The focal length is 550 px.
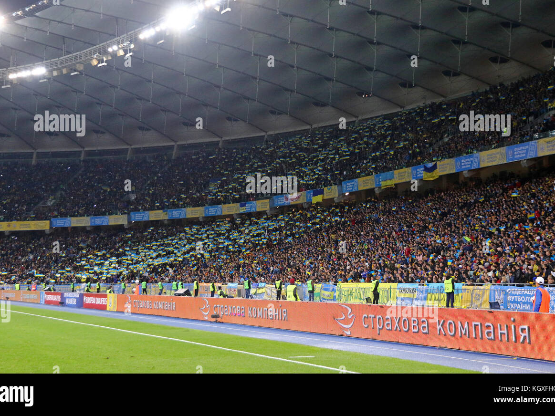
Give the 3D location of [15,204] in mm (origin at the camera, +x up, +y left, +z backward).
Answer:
(335, 28454, -58972)

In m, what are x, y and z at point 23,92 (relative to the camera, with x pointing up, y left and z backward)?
(10.54, 23.26, -49.75)

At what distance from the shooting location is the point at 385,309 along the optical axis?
15503 millimetres

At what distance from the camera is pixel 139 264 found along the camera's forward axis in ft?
154

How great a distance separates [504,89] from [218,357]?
32.8m

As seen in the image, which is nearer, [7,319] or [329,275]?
[7,319]

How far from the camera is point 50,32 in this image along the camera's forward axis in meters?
37.8

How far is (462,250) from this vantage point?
25549 millimetres

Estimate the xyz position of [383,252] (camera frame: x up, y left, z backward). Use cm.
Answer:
(-243, -578, -2978)

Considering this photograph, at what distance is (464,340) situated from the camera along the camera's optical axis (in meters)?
13.1

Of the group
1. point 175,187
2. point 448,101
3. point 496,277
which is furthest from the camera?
point 175,187

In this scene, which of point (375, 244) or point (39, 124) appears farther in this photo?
point (39, 124)

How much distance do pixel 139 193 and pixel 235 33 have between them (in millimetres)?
24408

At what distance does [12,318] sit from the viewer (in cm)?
2361

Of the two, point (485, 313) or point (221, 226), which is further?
point (221, 226)

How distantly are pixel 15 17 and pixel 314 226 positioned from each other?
24.8m

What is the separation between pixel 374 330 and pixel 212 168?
132 ft

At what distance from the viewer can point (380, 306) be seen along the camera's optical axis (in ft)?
51.7

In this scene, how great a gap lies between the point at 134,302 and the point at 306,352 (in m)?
19.7

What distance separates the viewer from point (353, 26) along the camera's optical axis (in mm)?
34211

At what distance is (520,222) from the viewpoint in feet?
82.8

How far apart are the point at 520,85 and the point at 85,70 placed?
3304cm
